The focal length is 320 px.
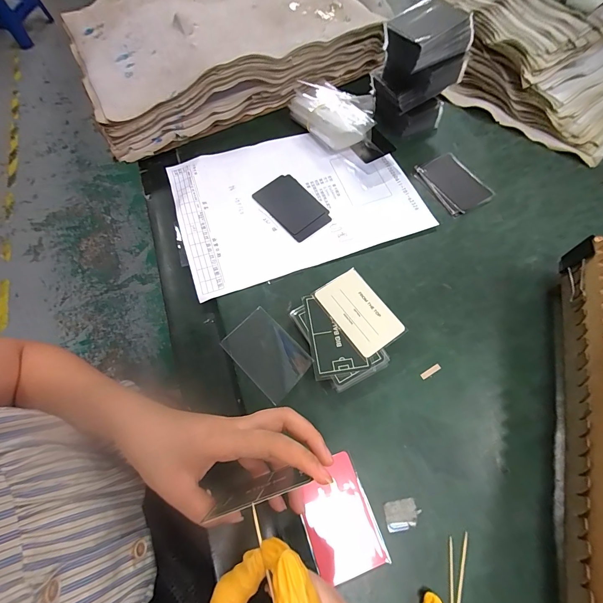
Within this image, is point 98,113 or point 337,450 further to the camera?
point 98,113

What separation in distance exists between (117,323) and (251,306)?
104.1cm

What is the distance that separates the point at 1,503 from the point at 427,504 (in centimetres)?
30.6

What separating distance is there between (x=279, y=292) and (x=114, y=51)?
0.40m

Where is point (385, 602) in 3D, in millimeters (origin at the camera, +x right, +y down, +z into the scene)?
(65, 234, 248)

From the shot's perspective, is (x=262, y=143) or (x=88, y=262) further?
(x=88, y=262)

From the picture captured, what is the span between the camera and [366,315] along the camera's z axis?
0.32 m

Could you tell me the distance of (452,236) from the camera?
1.242 feet

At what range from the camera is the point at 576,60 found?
0.45 metres

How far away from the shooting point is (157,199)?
42.6 cm

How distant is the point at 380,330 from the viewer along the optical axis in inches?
12.50

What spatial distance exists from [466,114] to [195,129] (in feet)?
1.28

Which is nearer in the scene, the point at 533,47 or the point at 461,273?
the point at 461,273

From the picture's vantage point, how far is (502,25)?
1.549 feet

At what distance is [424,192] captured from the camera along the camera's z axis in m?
0.41

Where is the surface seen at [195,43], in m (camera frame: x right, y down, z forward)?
(-0.136, -0.332, 0.410)

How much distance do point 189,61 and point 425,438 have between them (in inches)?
19.98

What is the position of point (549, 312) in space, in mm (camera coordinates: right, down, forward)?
(266, 12, 342)

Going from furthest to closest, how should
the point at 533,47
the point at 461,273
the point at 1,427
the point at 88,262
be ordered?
the point at 88,262 > the point at 533,47 > the point at 461,273 > the point at 1,427

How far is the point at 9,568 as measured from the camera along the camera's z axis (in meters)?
0.19

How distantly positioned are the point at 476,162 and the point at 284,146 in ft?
0.86

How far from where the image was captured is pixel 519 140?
450mm

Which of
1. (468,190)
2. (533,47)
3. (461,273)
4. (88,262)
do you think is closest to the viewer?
(461,273)
